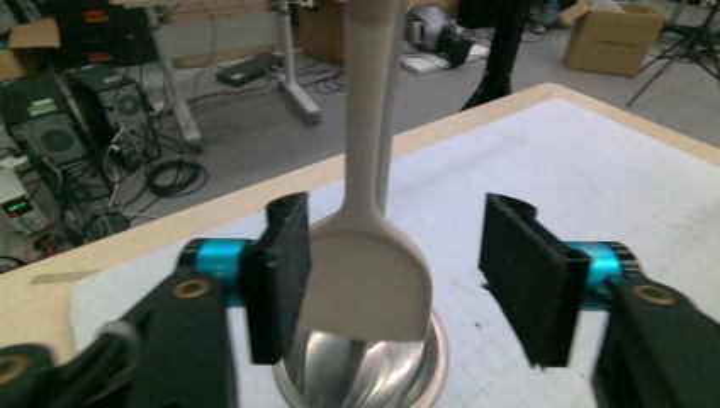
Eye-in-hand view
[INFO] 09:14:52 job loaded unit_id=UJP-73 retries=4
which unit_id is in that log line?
UJP-73
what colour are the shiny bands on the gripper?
They're a bright teal blue.
Who is nearer to the camera, the metal stand @ [365, 374] or the surface at [123, 65]?
the metal stand @ [365, 374]
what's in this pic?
A two-jaw gripper over a white-covered table, with a pale spatula-like utensil in a round metal container between the jaws and a cluttered lab behind.
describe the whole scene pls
A black gripper with two open jaws is over a wooden-edged table covered by a white sheet, facing a round metal container with a pale spatula-like utensil in it. Behind the table is a grey floor with computer-like equipment and tangled cables on the left, and a cardboard box on the upper right.
